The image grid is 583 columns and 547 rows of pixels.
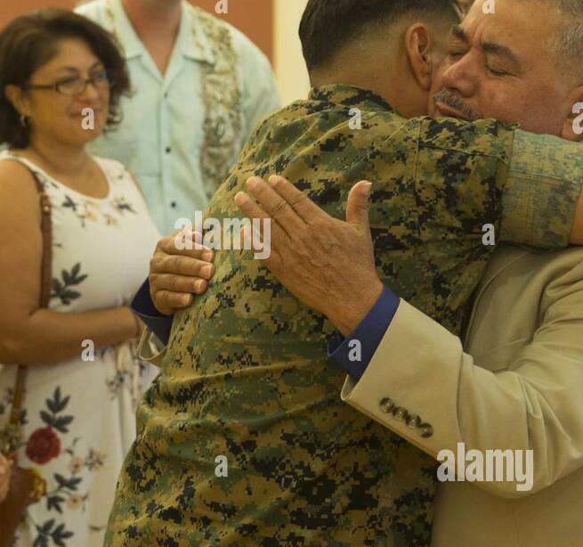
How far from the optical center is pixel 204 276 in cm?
157

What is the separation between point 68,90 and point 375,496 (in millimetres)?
1496

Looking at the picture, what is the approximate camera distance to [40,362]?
2.69m

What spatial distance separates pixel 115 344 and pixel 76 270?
17cm

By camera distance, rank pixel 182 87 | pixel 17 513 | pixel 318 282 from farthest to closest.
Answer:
pixel 182 87 → pixel 17 513 → pixel 318 282

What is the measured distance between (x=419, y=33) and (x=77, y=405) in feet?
4.58

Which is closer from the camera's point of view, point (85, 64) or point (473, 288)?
point (473, 288)

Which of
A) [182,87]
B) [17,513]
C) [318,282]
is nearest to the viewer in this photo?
[318,282]

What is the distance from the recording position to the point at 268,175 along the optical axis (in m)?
1.49

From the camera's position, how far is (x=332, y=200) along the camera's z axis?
146 cm

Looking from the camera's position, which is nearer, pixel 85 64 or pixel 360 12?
pixel 360 12

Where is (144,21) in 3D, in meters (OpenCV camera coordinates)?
(-0.35, -0.60, 3.58)

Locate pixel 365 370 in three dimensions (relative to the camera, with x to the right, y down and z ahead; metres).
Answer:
(0.07, 0.09, 1.36)

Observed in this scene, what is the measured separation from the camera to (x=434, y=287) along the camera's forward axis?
4.82 feet

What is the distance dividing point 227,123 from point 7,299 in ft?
3.48

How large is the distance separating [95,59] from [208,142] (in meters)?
0.74

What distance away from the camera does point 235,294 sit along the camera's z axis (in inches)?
59.4

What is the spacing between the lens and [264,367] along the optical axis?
1464 mm

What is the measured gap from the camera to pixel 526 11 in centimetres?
153

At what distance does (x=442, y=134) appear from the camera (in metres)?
1.43

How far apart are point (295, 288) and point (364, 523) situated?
0.78 ft

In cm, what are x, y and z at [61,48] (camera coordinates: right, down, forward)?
(-43, -42, 279)
